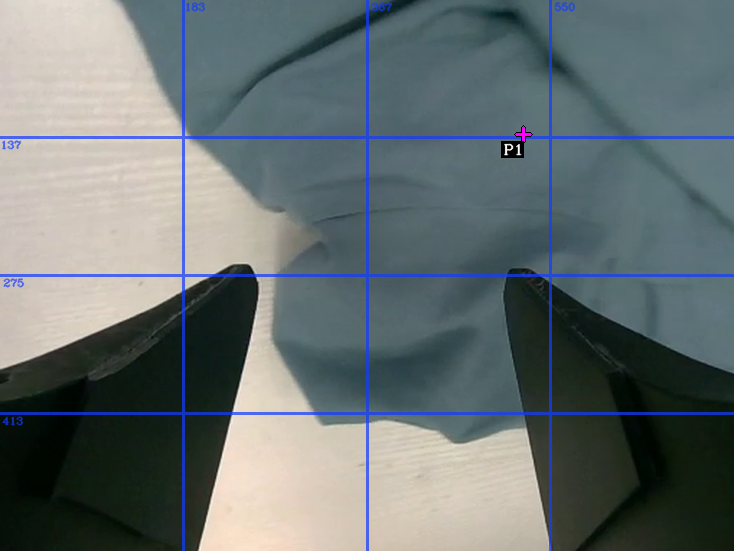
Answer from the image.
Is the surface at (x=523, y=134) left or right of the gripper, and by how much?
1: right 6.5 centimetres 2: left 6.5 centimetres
1
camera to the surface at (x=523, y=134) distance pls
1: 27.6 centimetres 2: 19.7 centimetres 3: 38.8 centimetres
1
